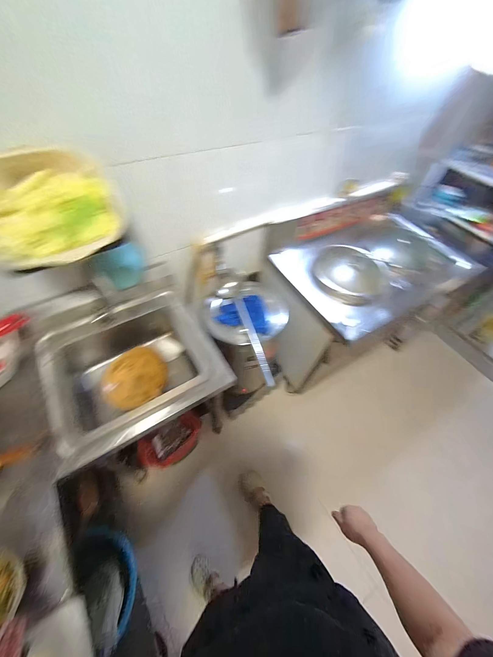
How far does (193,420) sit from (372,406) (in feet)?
4.336

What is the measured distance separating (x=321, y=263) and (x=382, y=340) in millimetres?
928

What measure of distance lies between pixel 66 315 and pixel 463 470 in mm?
2234

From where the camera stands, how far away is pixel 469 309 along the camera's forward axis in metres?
1.530

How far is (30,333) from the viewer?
0.730 m

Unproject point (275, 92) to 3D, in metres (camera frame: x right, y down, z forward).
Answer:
(0.081, -0.668, 0.693)

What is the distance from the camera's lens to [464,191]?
1379 millimetres

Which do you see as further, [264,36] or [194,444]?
[194,444]

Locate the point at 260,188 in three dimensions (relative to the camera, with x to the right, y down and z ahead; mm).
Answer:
(50, -515, 898)

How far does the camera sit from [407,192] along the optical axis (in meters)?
1.469

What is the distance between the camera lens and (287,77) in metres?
0.668

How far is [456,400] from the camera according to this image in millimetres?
1616

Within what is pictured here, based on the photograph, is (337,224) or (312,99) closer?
(312,99)

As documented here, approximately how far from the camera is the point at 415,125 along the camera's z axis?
1202mm

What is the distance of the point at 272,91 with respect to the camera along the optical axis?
690 millimetres

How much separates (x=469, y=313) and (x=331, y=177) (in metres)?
1.287

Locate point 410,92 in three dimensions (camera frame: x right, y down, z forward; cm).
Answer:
(74.6, -107.2, 111.1)

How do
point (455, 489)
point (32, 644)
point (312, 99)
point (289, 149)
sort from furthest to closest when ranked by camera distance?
point (455, 489)
point (289, 149)
point (312, 99)
point (32, 644)

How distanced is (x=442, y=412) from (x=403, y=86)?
72.32 inches

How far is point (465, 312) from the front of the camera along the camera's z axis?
5.017 feet

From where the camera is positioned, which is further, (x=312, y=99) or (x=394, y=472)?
(x=394, y=472)

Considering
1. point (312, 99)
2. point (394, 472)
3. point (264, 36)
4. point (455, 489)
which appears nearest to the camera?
point (264, 36)

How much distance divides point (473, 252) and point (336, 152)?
1.167 m
